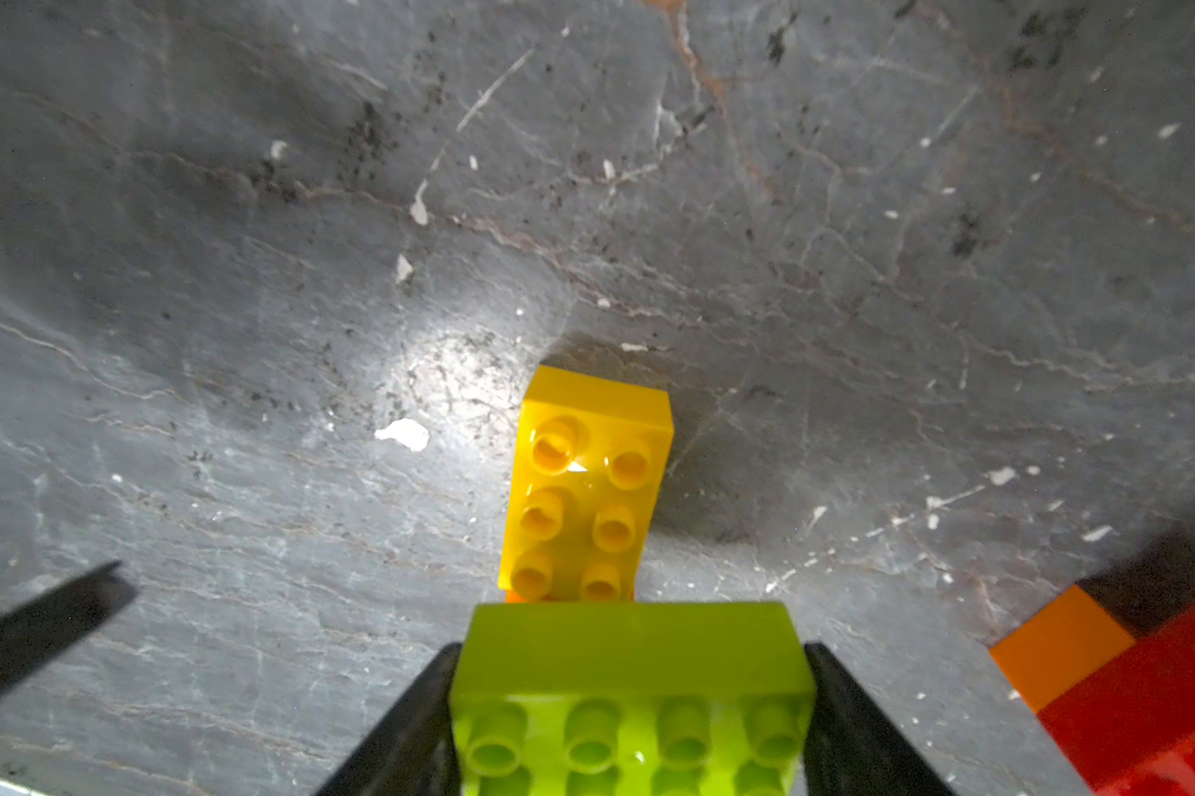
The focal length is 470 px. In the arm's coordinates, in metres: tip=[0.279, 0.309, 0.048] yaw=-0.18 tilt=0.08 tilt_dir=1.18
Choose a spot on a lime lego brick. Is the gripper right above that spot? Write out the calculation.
Lime lego brick: at (614, 704)
Going straight down, the gripper lands at: (644, 666)
Error right in the image ≈ -0.006 m
Error up in the image ≈ 0.003 m
Image right, in the arm's axes = (cos(yaw), sin(yaw)) = (cos(-0.18), sin(-0.18)) = (0.984, -0.179)
Image up, in the arm's axes = (-sin(yaw), cos(yaw)) = (0.179, 0.984)
Move = error right * image right + error up * image up = -0.006 * (0.984, -0.179) + 0.003 * (0.179, 0.984) = (-0.005, 0.004) m
New position = tip + move = (0.279, 0.309) + (-0.005, 0.004) = (0.274, 0.313) m
Length of the move = sqrt((-0.005)^2 + 0.004^2) = 0.006 m
Lined up (within 0.02 m)? 0.006 < 0.02, so yes
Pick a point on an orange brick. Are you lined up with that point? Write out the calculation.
Orange brick: at (1073, 636)
Going straight down, the gripper lands at: (644, 666)
Error right in the image ≈ 0.123 m
Error up in the image ≈ -0.026 m, ignoring height (the point only appears above the landing spot because of the viewpoint)
Image right, in the arm's axes = (cos(yaw), sin(yaw)) = (cos(-0.18), sin(-0.18)) = (0.984, -0.179)
Image up, in the arm's axes = (-sin(yaw), cos(yaw)) = (0.179, 0.984)
Move = error right * image right + error up * image up = 0.123 * (0.984, -0.179) + (-0.026) * (0.179, 0.984) = (0.116, -0.048) m
New position = tip + move = (0.279, 0.309) + (0.116, -0.048) = (0.395, 0.261) m
Length of the move = sqrt(0.116^2 + (-0.048)^2) = 0.126 m
Lined up (within 0.02 m)? 0.126 >= 0.02, so no
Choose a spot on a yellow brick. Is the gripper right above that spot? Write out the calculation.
Yellow brick: at (595, 428)
Going straight down, the gripper lands at: (644, 666)
Error right in the image ≈ -0.010 m
Error up in the image ≈ 0.039 m
Image right, in the arm's axes = (cos(yaw), sin(yaw)) = (cos(-0.18), sin(-0.18)) = (0.984, -0.179)
Image up, in the arm's axes = (-sin(yaw), cos(yaw)) = (0.179, 0.984)
Move = error right * image right + error up * image up = -0.010 * (0.984, -0.179) + 0.039 * (0.179, 0.984) = (-0.003, 0.040) m
New position = tip + move = (0.279, 0.309) + (-0.003, 0.040) = (0.276, 0.349) m
Length of the move = sqrt((-0.003)^2 + 0.040^2) = 0.040 m
Lined up (within 0.02 m)? 0.040 >= 0.02, so no
